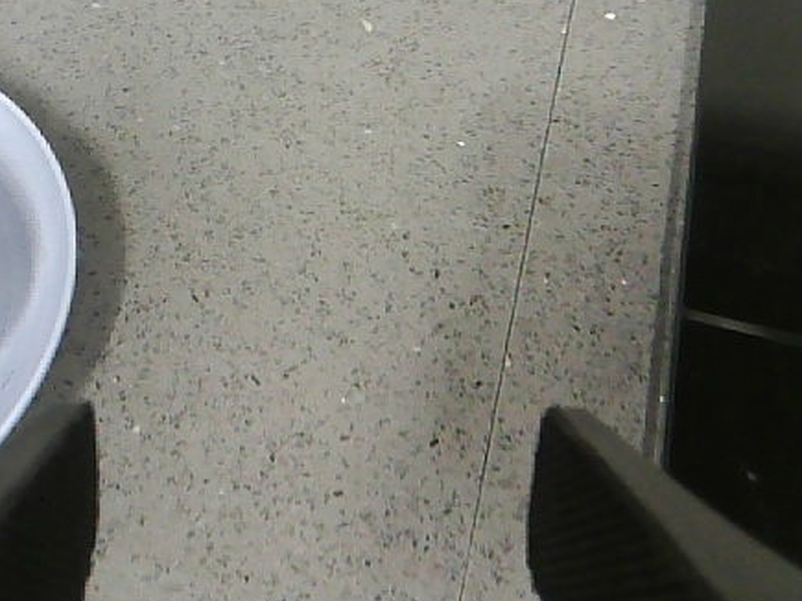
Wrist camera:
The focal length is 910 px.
How far in front of the end effector tip, along its axis, is the black hob at pixel (791, 238)? Answer in millimetres.
Answer:
Approx. 243 mm.
Left of the end effector or right of it, where's the black hob at pixel (791, 238)?
Answer:
Right.
